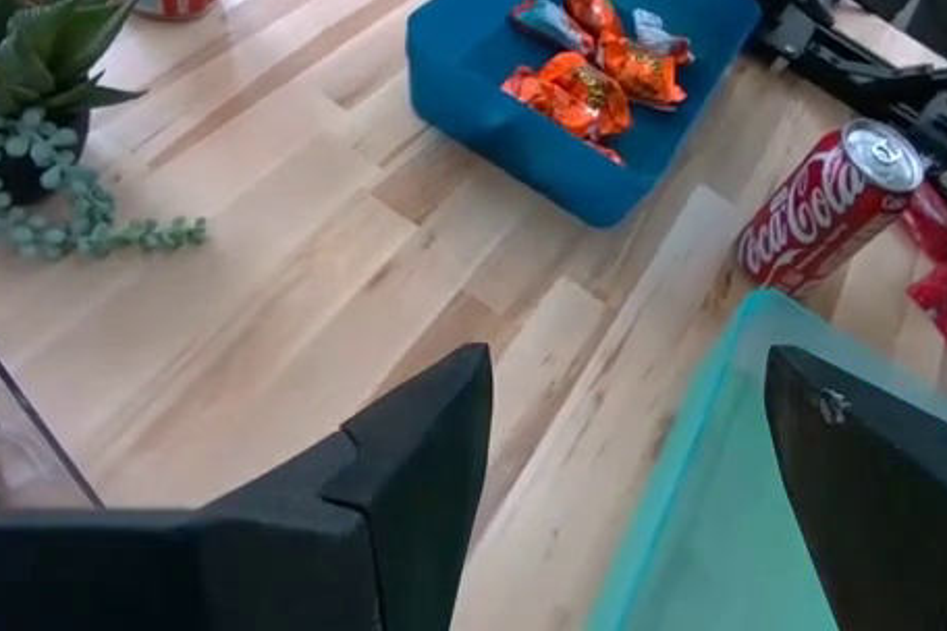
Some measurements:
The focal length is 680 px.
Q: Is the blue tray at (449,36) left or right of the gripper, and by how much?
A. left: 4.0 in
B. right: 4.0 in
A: A. left: 4.0 in
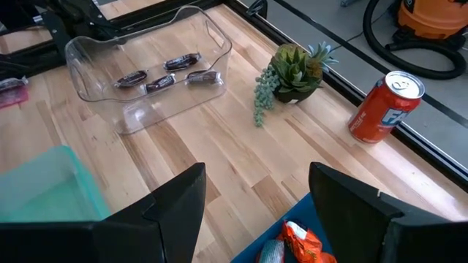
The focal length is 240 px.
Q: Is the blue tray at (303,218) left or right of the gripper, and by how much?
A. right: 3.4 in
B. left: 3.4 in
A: A. right: 3.4 in
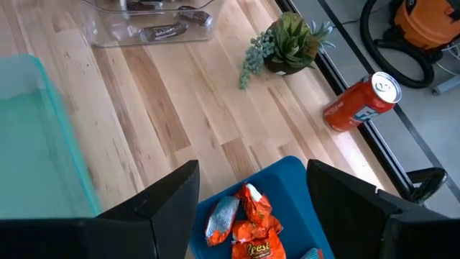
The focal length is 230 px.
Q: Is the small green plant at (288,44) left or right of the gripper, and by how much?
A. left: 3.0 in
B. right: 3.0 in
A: B. right: 3.0 in
